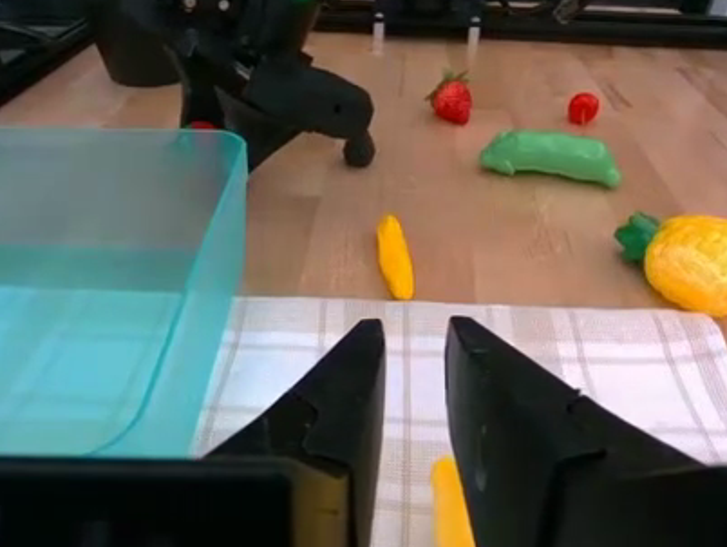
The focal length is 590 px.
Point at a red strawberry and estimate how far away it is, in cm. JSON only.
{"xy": [449, 98], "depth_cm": 47.6}
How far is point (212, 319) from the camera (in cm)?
25.3
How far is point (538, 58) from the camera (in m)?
0.632
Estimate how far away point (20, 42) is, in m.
0.560
